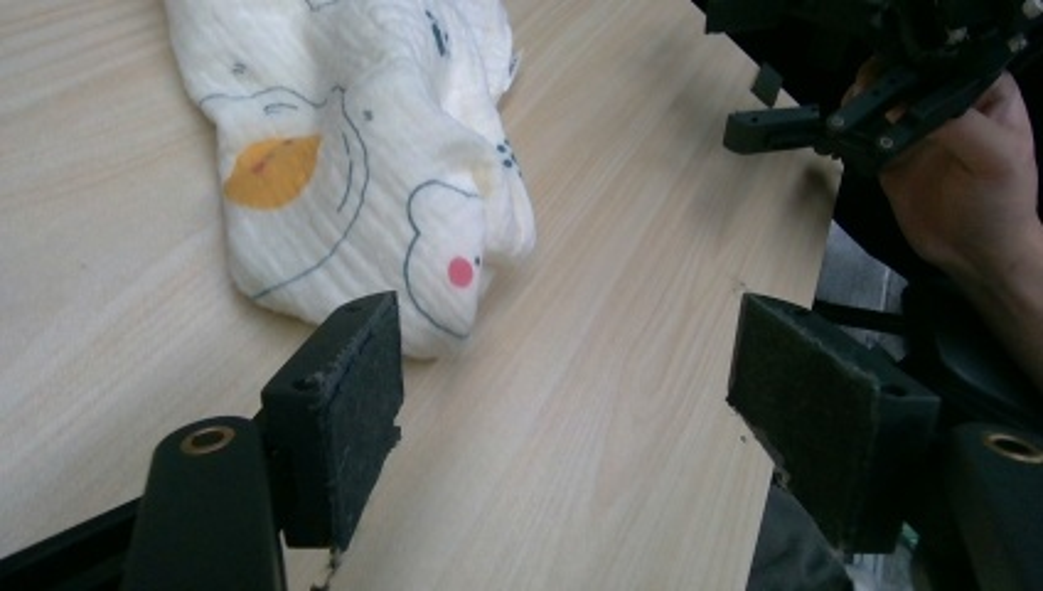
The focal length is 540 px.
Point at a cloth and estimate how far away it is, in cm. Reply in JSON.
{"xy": [345, 89], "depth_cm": 16.3}
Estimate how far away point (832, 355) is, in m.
0.075
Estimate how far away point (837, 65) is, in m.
0.297
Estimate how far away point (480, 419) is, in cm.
18.4
